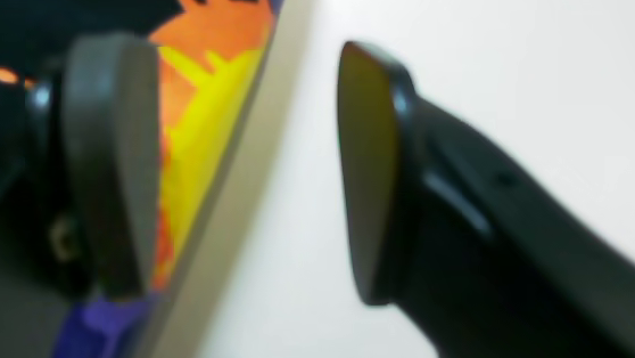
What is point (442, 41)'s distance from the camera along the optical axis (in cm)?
22.0

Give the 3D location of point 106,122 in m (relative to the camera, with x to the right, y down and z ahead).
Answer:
(-0.029, -0.008, 0.082)

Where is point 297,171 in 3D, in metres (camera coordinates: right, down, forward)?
(-0.007, -0.003, 0.205)

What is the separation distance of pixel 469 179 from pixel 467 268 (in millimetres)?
11

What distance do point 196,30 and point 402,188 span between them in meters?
0.09

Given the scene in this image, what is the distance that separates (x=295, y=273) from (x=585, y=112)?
11.4cm

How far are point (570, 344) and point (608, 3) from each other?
0.20 metres

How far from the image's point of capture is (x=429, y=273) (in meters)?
0.09

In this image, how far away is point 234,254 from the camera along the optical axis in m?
0.20

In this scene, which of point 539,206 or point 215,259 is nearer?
point 539,206

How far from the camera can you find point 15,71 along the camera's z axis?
15.8 cm

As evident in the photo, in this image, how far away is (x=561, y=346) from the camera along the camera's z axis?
6.6cm

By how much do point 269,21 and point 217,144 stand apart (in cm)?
3.7

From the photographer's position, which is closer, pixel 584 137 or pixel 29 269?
pixel 29 269

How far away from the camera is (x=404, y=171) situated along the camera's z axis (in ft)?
0.29

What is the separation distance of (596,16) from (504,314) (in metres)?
0.19

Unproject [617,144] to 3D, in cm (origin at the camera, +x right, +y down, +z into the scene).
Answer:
(10.0, -1.3, 22.4)

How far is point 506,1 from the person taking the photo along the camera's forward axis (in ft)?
0.74

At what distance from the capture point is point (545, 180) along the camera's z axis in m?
0.22

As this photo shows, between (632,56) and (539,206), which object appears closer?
(539,206)

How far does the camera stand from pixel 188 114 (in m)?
0.16
